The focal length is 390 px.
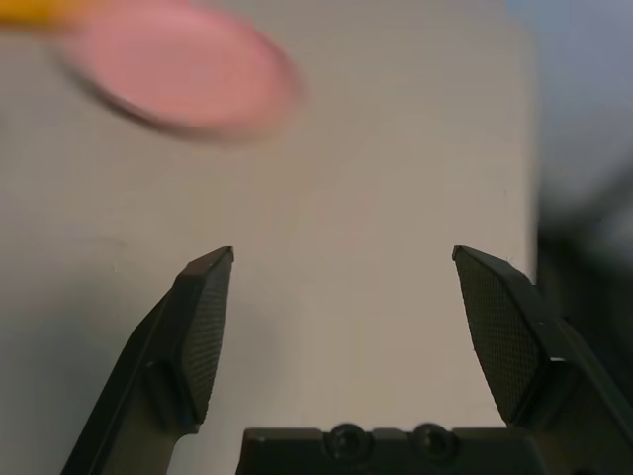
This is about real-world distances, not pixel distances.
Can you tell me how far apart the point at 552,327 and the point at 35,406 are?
20.8cm

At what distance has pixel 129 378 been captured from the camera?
76 mm

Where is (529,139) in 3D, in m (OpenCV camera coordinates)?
(0.260, -0.117, 0.458)

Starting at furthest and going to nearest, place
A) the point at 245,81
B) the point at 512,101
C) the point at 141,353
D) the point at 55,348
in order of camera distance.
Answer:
the point at 512,101 > the point at 245,81 > the point at 55,348 > the point at 141,353

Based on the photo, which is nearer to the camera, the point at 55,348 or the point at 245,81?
the point at 55,348

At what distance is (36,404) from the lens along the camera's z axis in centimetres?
17.6

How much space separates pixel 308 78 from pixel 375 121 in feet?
0.259

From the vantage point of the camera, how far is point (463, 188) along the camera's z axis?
36.4cm

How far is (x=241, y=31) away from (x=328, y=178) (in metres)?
0.191

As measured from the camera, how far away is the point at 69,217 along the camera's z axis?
0.767ft

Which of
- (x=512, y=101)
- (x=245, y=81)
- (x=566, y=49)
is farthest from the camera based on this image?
(x=566, y=49)

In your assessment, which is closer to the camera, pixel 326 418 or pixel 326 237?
pixel 326 418

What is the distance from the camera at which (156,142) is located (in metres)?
0.290

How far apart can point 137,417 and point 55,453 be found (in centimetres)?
13.7

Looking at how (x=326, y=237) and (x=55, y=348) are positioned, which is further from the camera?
(x=326, y=237)

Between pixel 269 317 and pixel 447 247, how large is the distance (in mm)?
163

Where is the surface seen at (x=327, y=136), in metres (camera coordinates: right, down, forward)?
(0.015, -0.091, 0.351)

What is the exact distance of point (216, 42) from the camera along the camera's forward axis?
0.376 m

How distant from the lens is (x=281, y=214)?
28.7 centimetres

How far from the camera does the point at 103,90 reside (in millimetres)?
301

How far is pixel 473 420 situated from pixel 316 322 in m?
0.118

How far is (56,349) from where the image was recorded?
19.1cm

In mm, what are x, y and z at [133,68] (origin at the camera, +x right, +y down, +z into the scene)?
(-146, -139, 318)
